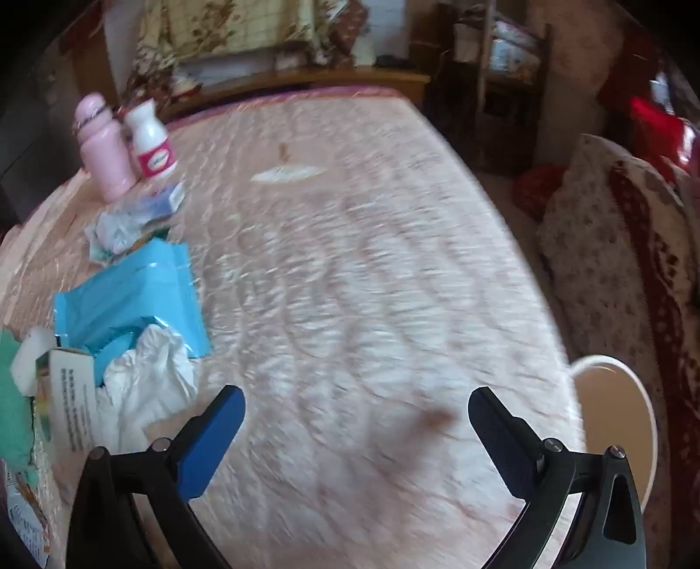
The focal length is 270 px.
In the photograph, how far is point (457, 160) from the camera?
253 millimetres

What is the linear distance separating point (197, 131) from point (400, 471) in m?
0.538

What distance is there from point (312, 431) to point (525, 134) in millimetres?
1421

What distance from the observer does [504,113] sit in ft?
2.911

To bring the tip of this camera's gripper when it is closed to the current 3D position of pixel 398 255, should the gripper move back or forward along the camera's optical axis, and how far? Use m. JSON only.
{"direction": "forward", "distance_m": 0.038}

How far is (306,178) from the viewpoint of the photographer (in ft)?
0.716

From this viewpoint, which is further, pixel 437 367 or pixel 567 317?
pixel 567 317

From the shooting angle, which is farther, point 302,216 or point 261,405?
point 302,216

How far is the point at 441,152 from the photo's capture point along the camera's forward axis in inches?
10.14

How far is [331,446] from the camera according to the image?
0.108 m

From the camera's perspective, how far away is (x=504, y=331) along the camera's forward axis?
0.138 meters

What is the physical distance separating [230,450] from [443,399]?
105 millimetres

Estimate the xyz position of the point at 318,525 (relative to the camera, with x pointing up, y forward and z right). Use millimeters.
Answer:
(-93, 87, -15)

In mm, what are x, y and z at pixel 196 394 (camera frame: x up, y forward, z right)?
(-44, 116, -82)

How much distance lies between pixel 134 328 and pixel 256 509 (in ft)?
0.360

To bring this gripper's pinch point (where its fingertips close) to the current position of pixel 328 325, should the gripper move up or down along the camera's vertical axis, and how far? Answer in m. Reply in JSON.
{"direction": "up", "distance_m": 0.027}

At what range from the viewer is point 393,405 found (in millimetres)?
118

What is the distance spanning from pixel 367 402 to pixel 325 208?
14.3 centimetres

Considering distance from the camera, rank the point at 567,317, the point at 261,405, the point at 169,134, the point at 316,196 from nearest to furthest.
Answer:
the point at 261,405
the point at 316,196
the point at 169,134
the point at 567,317

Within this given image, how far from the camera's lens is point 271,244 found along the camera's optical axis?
6.83 inches

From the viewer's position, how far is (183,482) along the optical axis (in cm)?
5.3

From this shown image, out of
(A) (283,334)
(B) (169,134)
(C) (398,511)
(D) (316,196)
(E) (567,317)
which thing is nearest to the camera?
(C) (398,511)

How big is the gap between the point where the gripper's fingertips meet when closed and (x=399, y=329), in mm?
35

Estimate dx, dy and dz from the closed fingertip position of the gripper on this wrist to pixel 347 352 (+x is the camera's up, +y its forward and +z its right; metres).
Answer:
(0.014, 0.003, -0.004)

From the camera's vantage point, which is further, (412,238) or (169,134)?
(169,134)

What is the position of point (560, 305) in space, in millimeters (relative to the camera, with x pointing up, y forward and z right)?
(10, 663, 646)

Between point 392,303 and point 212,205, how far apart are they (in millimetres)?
179
